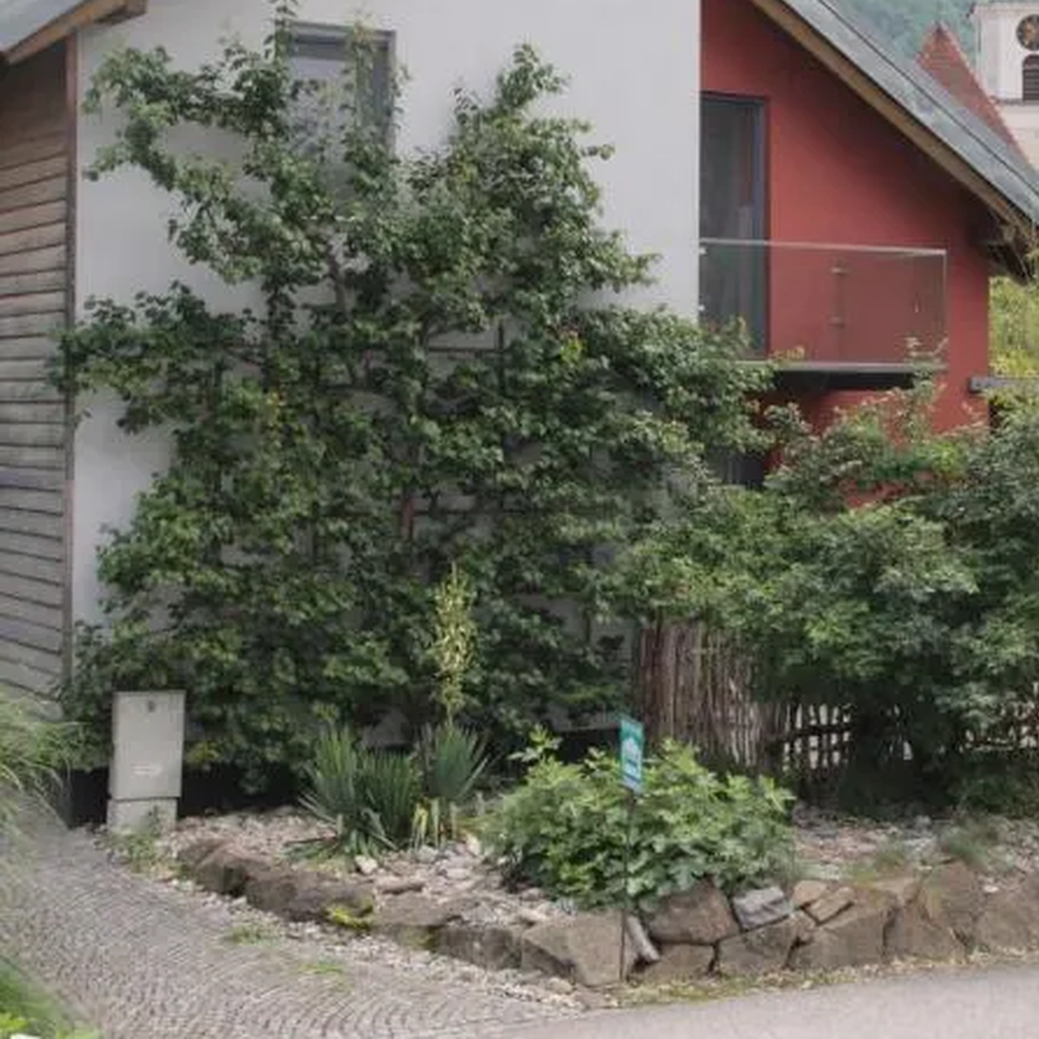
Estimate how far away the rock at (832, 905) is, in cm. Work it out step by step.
Edges: (810, 917), (851, 889)
Actual span ≈ 18.6 cm
Apparent span = √((851 - 810)² + (917 - 889)²) = 50 px
Focal length ≈ 2300 px
Depth = focal length × actual span / apparent span = 2300 × 18.6 / 50 = 855.6 cm
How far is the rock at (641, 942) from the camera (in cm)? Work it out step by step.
Edges: (628, 915), (655, 963)
Actual span ≈ 19.9 cm
Apparent span = √((655 - 628)² + (963 - 915)²) = 55 px
Depth = focal length × actual span / apparent span = 2300 × 19.9 / 55 = 832.2 cm
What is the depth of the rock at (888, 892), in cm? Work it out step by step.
Edges: (858, 896), (917, 888)
Actual span ≈ 23.0 cm
Apparent span = √((917 - 858)² + (896 - 888)²) = 60 px
Depth = focal length × actual span / apparent span = 2300 × 23.0 / 60 = 881.7 cm
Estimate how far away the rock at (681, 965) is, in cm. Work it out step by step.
Edges: (643, 970), (713, 962)
Actual span ≈ 25.6 cm
Apparent span = √((713 - 643)² + (970 - 962)²) = 70 px
Depth = focal length × actual span / apparent span = 2300 × 25.6 / 70 = 841.1 cm
